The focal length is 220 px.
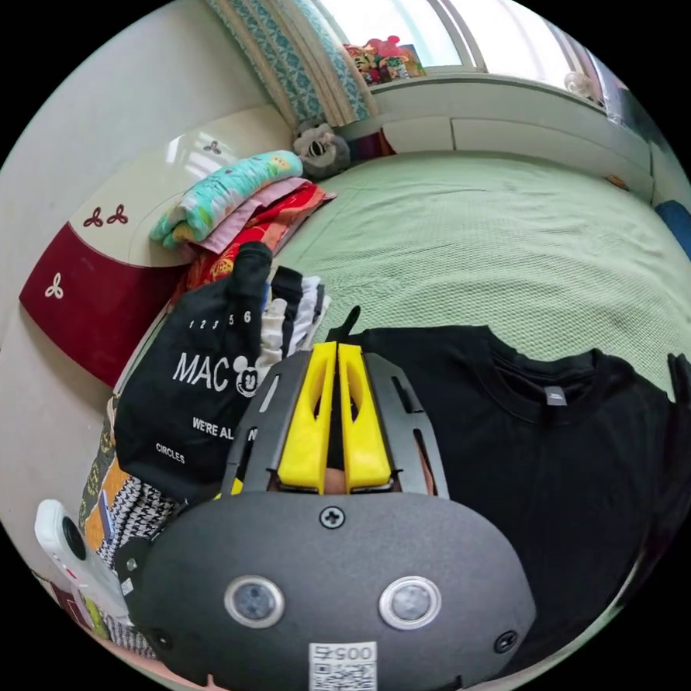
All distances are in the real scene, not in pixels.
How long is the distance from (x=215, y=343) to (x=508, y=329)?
385 millimetres

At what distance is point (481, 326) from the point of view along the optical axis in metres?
0.247

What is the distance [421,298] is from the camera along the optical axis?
314 mm

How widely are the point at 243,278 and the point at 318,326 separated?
14.7 centimetres

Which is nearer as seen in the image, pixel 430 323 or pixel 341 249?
pixel 430 323

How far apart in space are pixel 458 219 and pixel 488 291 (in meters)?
0.247

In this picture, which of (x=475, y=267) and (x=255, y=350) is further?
(x=475, y=267)

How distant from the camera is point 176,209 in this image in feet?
1.358

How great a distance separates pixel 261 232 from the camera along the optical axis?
0.569 m

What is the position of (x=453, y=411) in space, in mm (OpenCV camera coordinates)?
(119, 71, 216)

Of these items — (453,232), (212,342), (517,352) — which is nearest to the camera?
(517,352)

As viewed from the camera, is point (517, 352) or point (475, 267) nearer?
point (517, 352)

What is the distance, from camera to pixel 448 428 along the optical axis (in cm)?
20.6

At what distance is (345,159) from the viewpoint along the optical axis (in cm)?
95.3

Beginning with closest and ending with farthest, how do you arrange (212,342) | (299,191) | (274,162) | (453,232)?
(212,342) → (453,232) → (274,162) → (299,191)

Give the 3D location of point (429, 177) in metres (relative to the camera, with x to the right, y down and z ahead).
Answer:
(0.311, -0.622, 0.632)

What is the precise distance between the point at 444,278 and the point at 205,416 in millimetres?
394

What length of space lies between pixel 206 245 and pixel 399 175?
764 mm

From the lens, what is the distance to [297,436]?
6.9cm

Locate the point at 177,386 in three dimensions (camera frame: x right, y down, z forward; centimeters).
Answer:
(-22.6, 5.4, 23.7)

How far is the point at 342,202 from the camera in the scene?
698 millimetres

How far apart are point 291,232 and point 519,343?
67.4cm

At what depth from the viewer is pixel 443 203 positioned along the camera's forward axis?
47.9 cm
